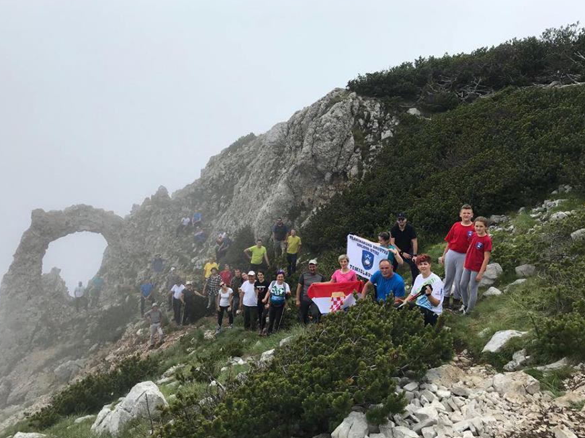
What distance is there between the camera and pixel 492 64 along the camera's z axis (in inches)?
755

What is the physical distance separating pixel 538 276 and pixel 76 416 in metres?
10.4

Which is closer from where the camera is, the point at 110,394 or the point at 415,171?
the point at 110,394

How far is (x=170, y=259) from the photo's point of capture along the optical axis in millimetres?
28755

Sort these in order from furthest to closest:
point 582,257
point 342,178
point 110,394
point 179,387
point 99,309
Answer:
point 99,309
point 342,178
point 110,394
point 179,387
point 582,257

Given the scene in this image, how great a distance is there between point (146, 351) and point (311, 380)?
12619 millimetres

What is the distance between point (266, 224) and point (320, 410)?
15359mm

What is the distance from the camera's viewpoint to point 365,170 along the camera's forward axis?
17.2m

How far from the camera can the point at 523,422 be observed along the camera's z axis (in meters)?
3.99

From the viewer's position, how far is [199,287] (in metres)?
21.2

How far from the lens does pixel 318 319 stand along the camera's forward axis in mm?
8549

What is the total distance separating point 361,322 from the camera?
588 cm

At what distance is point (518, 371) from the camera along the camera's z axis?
4.96 metres

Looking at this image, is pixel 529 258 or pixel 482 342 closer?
pixel 482 342

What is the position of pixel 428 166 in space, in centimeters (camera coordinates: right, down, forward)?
(495, -194, 1432)

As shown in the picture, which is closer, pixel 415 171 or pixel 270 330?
pixel 270 330

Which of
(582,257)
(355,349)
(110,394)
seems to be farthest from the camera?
(110,394)

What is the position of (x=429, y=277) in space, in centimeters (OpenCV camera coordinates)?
(221, 94, 636)

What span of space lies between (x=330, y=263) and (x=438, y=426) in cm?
862

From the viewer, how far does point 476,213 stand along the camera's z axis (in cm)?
1141

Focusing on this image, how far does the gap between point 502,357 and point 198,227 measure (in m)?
25.8

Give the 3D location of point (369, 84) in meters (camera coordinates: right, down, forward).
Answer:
(4.05, -7.04, 20.61)

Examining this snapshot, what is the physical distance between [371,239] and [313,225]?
3270 millimetres
